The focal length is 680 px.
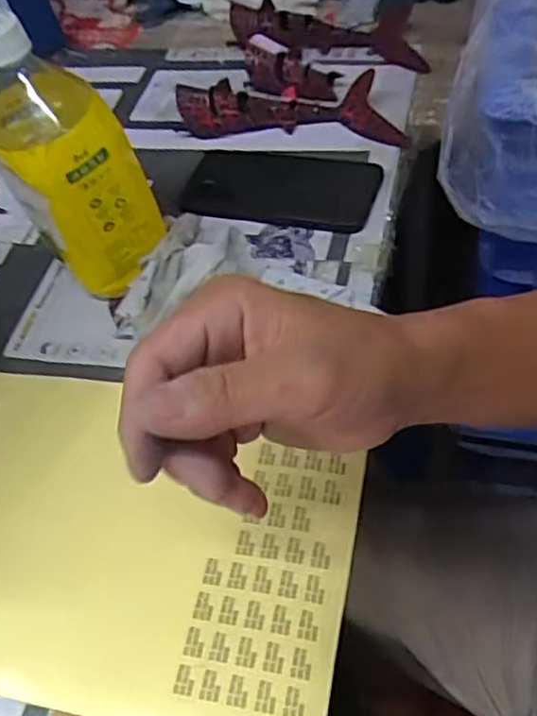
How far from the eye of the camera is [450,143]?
1.710ft

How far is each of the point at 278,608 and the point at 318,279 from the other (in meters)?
0.25

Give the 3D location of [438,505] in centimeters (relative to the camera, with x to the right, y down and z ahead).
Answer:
(15.9, 13.9, 63.3)

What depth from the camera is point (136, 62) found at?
751mm

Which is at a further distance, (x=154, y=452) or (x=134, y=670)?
(x=134, y=670)

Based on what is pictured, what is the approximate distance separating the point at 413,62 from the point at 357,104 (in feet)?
0.33

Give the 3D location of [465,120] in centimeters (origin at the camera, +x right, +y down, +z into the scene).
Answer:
(14.7, -17.7, 51.6)

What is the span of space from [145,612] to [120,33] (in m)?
0.67

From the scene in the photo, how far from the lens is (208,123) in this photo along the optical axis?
63.4 cm

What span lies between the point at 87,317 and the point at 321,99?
309 millimetres

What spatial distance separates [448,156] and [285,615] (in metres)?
0.36

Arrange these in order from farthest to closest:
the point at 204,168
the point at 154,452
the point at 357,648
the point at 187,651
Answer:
the point at 357,648, the point at 204,168, the point at 187,651, the point at 154,452

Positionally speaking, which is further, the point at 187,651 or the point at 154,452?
the point at 187,651

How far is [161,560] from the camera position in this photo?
40.5 cm

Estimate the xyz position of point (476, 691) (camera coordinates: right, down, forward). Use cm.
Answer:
(17.2, 27.7, 55.2)

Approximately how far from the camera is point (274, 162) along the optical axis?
60.8 cm

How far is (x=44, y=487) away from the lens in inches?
17.70

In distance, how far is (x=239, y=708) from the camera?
34.5 cm

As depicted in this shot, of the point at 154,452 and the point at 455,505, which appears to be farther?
the point at 455,505

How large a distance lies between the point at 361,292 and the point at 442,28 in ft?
1.20

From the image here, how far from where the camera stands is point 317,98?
0.65 m

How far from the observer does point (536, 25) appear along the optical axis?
49.5 centimetres

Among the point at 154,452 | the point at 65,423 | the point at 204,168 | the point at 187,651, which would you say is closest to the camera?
the point at 154,452
